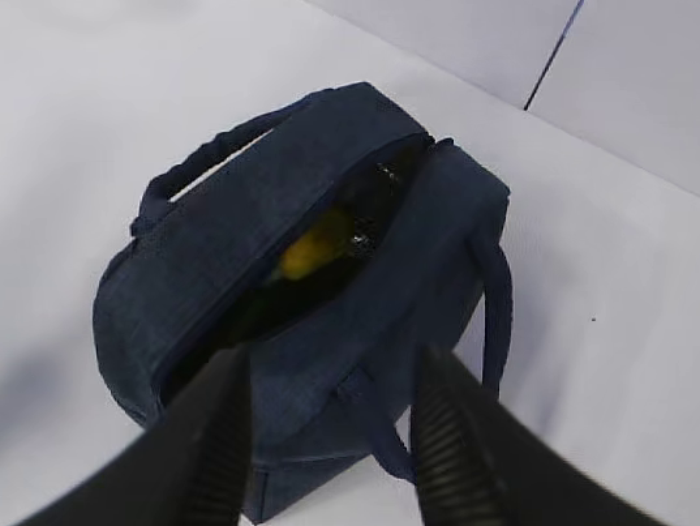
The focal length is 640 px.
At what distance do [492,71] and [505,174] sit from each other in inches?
4.12

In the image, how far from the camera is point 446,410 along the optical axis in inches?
3.76

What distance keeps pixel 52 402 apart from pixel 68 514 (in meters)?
0.425

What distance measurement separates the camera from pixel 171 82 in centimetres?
58.9

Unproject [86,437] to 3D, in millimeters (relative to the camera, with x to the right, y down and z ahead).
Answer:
(-180, 120, 439)

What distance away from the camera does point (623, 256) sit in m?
0.552

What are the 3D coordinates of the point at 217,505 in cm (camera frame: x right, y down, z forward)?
(-1.9, 3.4, 9.1)

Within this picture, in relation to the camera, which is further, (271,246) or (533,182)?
(533,182)

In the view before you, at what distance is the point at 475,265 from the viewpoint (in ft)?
1.168

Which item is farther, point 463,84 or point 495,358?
point 463,84

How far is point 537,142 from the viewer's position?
0.601m

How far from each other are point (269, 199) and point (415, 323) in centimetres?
9.7

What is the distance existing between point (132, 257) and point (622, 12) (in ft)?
1.360

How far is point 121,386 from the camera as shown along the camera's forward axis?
317 mm

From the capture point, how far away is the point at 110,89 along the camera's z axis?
1.899 feet

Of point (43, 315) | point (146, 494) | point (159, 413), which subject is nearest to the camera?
point (146, 494)

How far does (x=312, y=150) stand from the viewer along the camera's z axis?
0.339 metres

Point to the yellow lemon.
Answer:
(314, 255)
